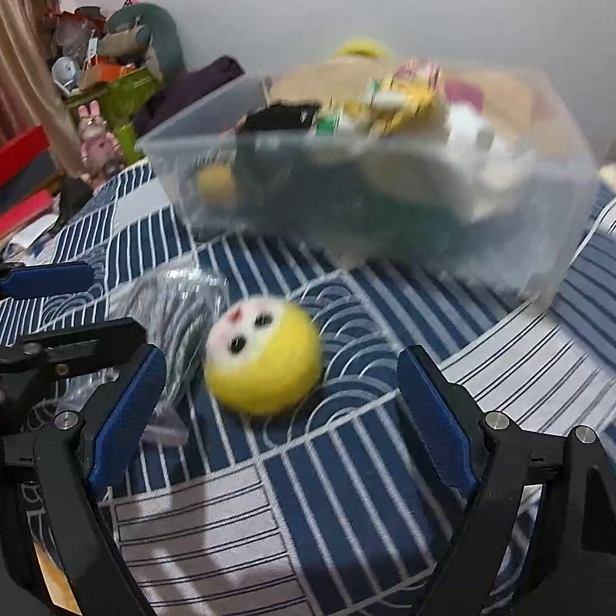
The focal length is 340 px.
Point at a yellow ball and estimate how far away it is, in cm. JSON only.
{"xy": [263, 349], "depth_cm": 11.6}
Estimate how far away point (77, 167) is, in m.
1.545
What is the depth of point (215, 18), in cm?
130.5
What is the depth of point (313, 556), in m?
0.087
